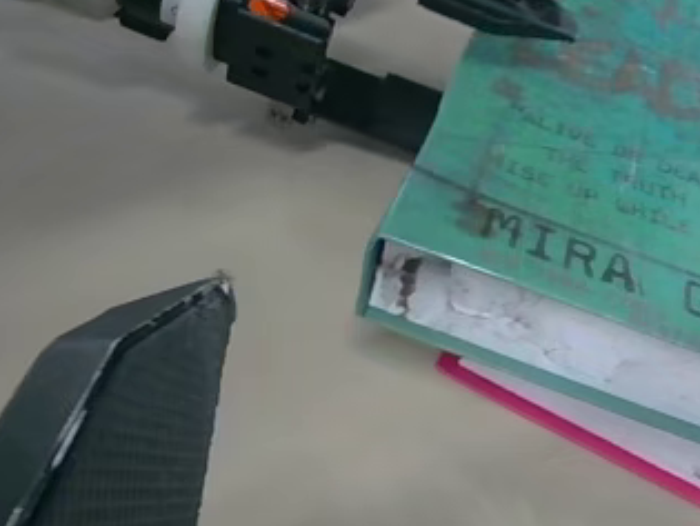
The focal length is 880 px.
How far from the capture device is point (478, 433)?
0.789 ft

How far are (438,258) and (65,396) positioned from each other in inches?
6.06

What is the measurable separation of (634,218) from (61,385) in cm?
19.6

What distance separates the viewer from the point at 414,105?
0.956 feet

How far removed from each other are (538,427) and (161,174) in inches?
5.57

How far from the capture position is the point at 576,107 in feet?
0.88

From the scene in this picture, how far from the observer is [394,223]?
8.67 inches

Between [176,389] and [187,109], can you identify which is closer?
[176,389]

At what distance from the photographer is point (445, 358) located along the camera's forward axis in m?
0.26

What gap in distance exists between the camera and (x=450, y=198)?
230 millimetres

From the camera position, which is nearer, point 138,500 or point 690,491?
point 138,500

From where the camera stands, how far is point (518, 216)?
0.23m

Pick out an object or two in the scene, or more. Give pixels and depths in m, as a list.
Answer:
- magenta-pink book (647, 440): 0.243 m

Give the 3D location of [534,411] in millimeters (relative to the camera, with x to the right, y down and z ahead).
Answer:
(53, 43, 249)

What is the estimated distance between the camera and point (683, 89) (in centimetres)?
28.5

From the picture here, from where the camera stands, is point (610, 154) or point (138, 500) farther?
point (610, 154)

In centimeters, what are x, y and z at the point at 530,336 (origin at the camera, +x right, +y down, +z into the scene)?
(4.8, 2.0, 23.2)

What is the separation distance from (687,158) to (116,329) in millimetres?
223
